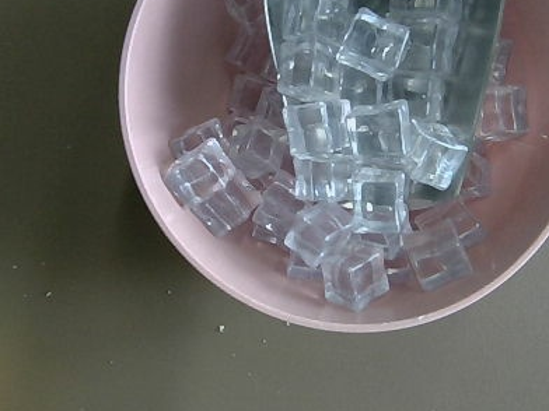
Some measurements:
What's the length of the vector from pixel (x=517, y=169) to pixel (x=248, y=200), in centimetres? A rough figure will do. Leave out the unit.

13

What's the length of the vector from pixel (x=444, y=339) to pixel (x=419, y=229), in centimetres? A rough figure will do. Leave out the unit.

10

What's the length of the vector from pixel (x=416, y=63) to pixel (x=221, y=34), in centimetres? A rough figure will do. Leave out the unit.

11

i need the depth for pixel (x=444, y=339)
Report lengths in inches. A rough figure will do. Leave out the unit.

15

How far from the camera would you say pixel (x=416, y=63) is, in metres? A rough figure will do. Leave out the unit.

0.28

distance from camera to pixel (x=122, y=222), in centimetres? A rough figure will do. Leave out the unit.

37

